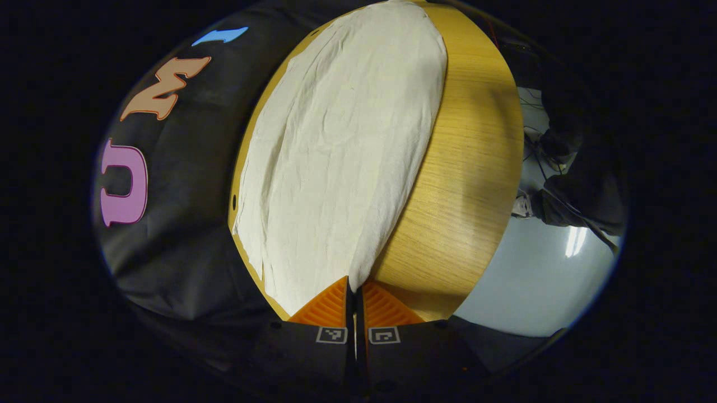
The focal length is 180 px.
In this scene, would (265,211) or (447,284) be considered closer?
(447,284)

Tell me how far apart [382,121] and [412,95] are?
0.116 ft

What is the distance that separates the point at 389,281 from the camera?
125 mm

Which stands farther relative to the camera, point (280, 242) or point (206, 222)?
point (206, 222)

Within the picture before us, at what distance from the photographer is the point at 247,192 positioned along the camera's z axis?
0.365 m

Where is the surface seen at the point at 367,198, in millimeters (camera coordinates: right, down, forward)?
(8, -6, 138)

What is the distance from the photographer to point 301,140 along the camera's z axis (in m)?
0.213

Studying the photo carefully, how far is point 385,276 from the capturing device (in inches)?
5.03

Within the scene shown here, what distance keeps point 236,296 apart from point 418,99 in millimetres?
925

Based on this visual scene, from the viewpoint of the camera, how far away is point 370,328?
0.064 m

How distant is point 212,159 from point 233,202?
7.85 inches

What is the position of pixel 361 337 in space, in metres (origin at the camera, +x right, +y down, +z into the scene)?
(0.002, 0.070, 0.062)

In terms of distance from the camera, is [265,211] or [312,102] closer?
[312,102]

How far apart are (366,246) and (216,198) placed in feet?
2.253

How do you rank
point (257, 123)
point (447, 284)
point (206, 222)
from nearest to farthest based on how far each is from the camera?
point (447, 284)
point (257, 123)
point (206, 222)

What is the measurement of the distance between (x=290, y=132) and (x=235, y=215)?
0.446 meters

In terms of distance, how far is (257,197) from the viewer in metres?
0.296

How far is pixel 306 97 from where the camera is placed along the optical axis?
21.3cm

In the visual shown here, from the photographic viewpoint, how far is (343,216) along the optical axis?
0.155 m

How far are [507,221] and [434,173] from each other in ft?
0.190

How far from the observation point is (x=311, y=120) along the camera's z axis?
0.204 m

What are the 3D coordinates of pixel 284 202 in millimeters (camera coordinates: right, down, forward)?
(-100, -4, 229)

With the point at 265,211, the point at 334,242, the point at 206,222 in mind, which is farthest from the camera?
the point at 206,222
